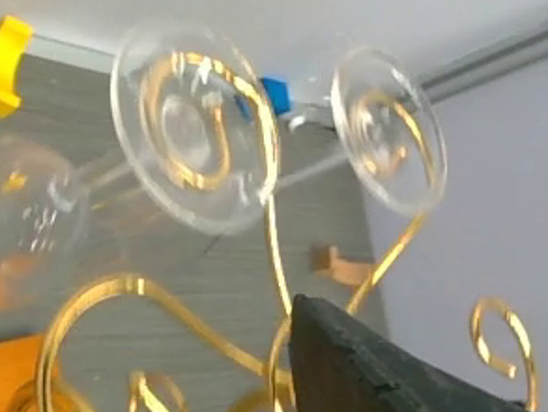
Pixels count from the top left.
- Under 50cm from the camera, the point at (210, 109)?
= Yes
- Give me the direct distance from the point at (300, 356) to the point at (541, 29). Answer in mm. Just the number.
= 806
